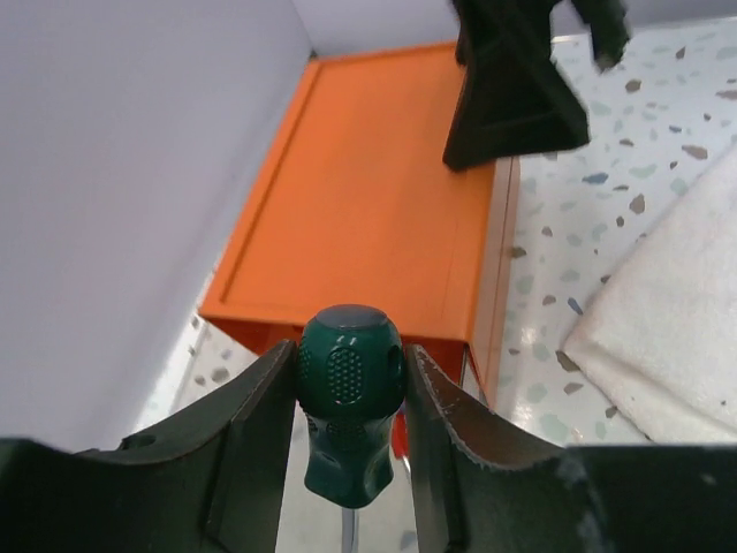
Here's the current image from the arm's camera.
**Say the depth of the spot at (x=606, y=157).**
16.1 in

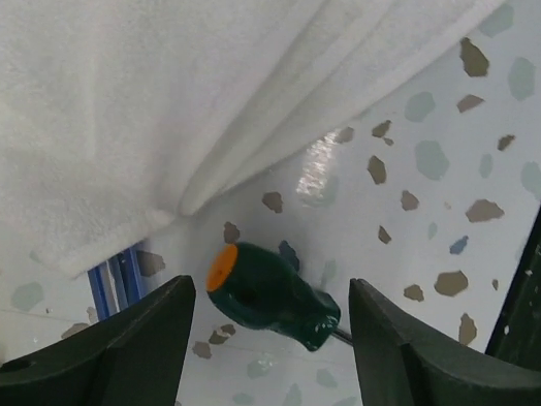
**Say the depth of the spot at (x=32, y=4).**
5.6 in

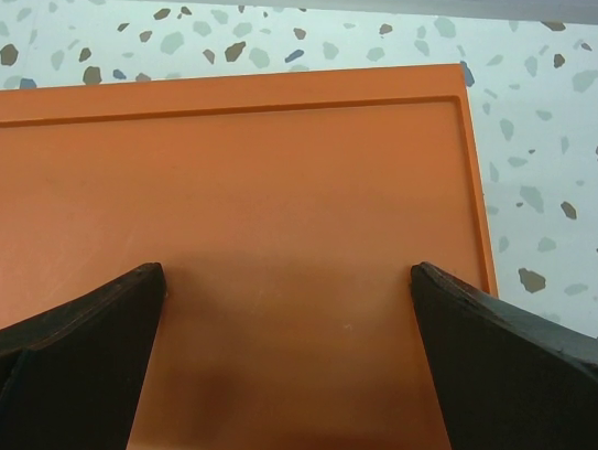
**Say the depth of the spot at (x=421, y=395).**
5.5 in

